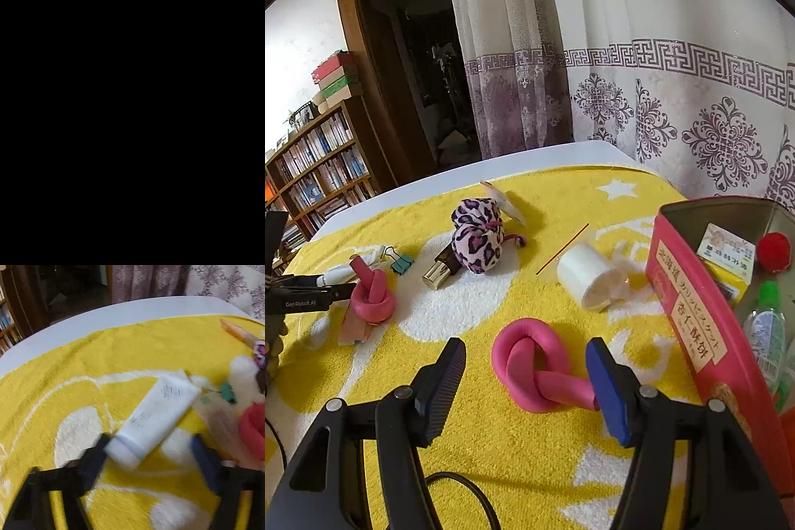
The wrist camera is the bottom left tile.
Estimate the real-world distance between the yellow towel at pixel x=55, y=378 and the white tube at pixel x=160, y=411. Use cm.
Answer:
14.5 cm
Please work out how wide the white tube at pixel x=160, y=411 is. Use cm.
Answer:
3.7 cm
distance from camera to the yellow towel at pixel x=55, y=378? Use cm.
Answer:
16.0 cm
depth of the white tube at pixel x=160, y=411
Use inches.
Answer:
4.9 in
